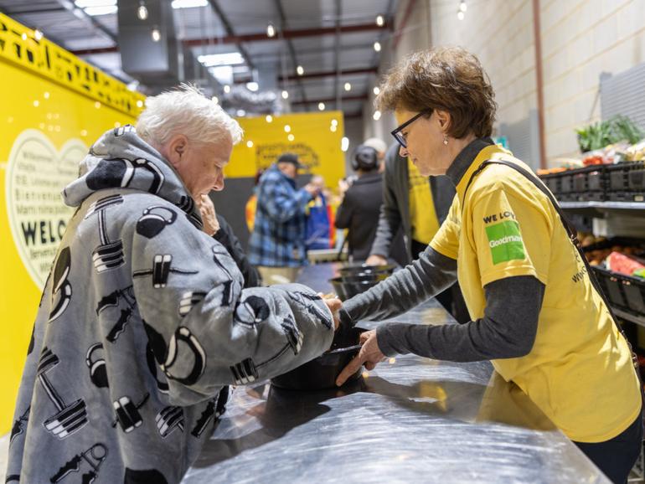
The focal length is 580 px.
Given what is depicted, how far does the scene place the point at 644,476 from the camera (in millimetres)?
2561

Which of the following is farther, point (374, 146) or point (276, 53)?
point (276, 53)

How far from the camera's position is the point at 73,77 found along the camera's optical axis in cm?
482

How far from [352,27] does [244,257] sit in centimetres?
1015

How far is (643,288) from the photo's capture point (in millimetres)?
2352

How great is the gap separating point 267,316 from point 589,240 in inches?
115

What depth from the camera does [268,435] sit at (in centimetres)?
110

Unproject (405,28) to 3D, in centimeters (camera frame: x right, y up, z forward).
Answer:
(156, 402, 1097)

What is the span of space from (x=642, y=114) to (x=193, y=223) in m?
2.82

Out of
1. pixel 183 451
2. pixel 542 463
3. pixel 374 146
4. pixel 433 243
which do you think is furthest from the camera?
pixel 374 146

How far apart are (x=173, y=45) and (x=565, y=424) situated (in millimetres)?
9292

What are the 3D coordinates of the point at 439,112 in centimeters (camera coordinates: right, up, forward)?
(27, 30, 135)

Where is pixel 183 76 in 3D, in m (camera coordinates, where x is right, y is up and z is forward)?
(-2.41, 2.88, 10.10)

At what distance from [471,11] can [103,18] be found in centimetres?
612

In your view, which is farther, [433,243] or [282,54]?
[282,54]

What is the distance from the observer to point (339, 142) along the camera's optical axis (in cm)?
1065

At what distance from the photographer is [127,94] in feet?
20.2

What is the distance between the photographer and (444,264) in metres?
1.73

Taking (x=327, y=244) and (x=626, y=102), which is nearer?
(x=626, y=102)

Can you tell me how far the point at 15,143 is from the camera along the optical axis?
3934 millimetres

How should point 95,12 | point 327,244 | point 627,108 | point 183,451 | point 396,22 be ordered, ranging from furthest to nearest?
point 396,22
point 95,12
point 327,244
point 627,108
point 183,451

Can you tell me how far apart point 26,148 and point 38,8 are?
6383 mm

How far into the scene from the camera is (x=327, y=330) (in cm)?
120
